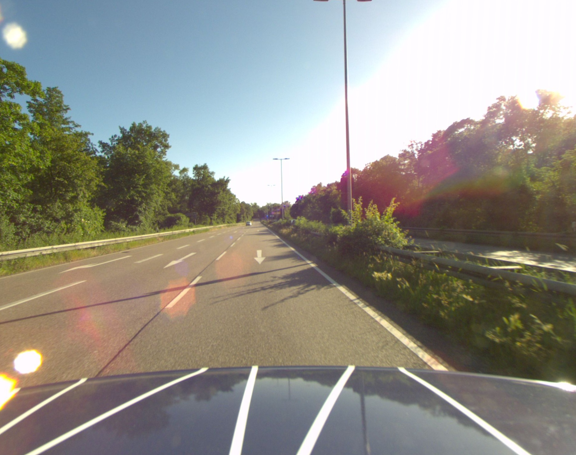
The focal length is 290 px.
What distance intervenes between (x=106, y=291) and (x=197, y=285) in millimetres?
2264

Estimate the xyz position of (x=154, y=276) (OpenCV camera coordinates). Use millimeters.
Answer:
(-4364, 1569, 8754)

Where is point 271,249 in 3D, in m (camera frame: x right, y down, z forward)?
(-1.08, 1.22, 15.91)

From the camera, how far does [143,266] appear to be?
1075cm

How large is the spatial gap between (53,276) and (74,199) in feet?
42.7

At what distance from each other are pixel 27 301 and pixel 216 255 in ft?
26.7

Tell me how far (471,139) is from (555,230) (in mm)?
30523

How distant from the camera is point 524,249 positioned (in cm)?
1529

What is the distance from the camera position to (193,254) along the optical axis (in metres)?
14.7

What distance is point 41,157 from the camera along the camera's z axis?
592 inches

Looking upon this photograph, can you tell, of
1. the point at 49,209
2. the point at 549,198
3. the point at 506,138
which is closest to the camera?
the point at 49,209

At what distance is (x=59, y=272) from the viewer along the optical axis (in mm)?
9819

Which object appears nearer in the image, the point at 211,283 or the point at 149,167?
the point at 211,283

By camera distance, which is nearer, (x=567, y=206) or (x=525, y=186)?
(x=567, y=206)

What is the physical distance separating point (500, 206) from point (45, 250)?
2691 centimetres

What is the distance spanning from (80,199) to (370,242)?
20850mm

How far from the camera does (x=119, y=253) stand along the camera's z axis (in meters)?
16.1

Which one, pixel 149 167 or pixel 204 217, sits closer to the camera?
pixel 149 167

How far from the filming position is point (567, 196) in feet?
61.4

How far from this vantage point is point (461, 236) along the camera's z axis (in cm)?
2026

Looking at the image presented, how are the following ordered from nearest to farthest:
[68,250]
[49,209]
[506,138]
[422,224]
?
1. [68,250]
2. [49,209]
3. [422,224]
4. [506,138]

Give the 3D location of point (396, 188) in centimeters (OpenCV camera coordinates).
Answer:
(1648, -612, 4694)

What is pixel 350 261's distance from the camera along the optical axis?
30.1ft
